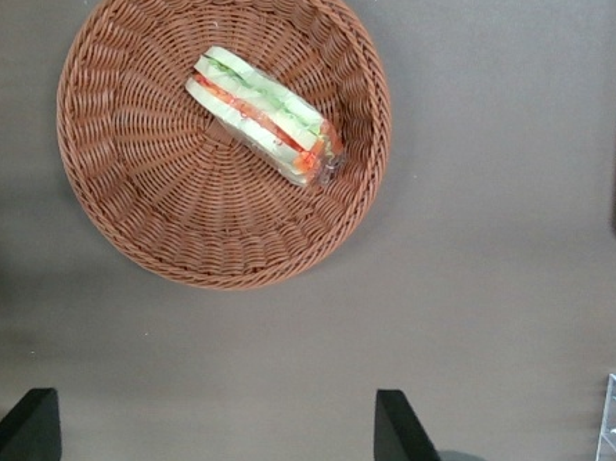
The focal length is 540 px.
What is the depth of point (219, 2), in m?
0.473
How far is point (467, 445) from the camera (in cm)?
60.3
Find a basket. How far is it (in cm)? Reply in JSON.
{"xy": [134, 183], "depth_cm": 52.7}
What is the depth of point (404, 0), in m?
0.476
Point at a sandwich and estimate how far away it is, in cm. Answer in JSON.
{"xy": [267, 116], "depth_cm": 41.0}
